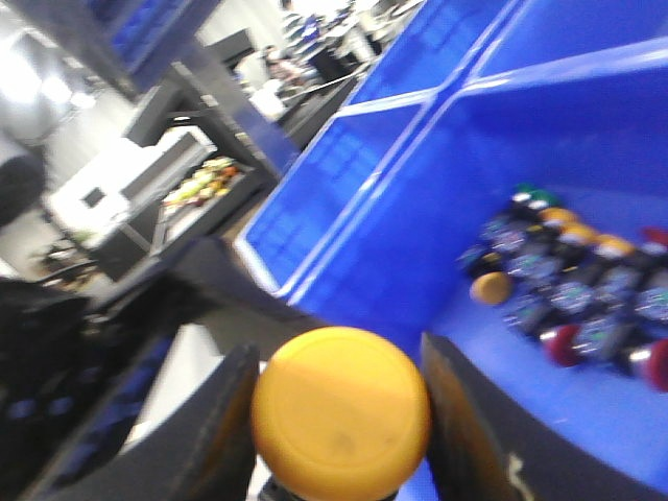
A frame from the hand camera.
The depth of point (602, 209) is 21 inches.
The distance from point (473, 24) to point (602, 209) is 27 inches.
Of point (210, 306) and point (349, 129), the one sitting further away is point (349, 129).
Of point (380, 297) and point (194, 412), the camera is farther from point (380, 297).
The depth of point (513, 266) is 21 inches.
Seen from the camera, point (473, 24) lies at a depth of 42 inches.
